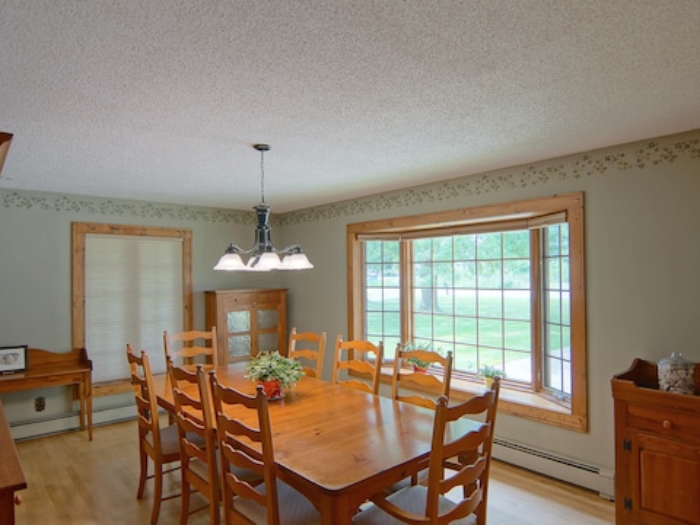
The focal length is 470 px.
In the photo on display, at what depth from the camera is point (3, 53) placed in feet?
5.44

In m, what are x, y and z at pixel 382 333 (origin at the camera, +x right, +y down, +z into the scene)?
(0.34, 0.73, 4.77)

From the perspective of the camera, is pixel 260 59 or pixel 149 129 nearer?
pixel 260 59

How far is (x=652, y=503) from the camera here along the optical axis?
2.45 meters

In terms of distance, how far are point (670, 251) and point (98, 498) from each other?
3.96m

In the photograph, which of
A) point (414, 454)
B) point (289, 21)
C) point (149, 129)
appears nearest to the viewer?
point (289, 21)

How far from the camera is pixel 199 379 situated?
2.18 metres

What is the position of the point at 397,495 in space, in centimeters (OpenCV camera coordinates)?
(22, 107, 214)

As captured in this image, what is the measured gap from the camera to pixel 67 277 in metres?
4.55

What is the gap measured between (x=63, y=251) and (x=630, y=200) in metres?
4.81

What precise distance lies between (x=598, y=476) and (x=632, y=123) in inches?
86.4

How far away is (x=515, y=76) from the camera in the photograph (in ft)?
6.07

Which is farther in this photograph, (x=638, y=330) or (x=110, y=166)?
(x=110, y=166)

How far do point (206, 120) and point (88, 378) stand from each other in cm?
312

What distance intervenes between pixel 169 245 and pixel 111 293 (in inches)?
30.3

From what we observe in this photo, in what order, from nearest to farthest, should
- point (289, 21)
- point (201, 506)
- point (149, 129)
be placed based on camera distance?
point (289, 21), point (149, 129), point (201, 506)

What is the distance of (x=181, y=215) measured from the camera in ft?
17.2

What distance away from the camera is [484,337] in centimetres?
403

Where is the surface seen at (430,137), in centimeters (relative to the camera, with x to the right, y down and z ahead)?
(47, -72, 269)

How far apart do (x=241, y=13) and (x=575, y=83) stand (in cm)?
137

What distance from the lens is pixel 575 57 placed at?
1.68 m

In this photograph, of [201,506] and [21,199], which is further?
[21,199]

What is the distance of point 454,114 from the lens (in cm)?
229
